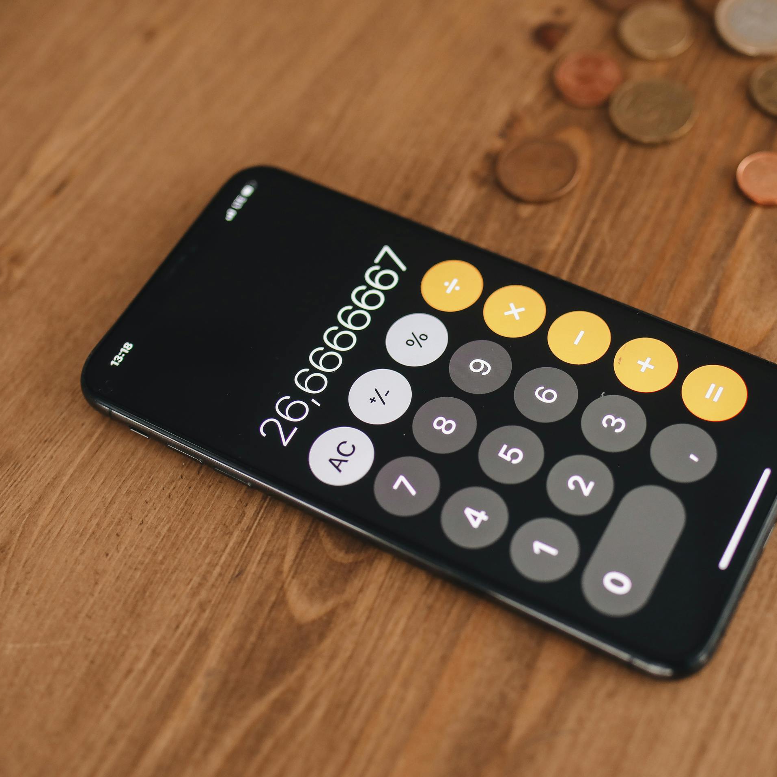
- distance the blurred coin at pixel (538,169) and the black smartphone at pixel (466,410)
(in centimetres) Digits only.
= 6.6
- Checking: how far is the blurred coin at pixel (538,169) from my camera right now? (in centimetres) Digits only.
= 24.6
- Distance of the gold-colored coin at pixel (652,110) relative to pixel (646,404)? (in centimetres) Digits only.
= 8.0
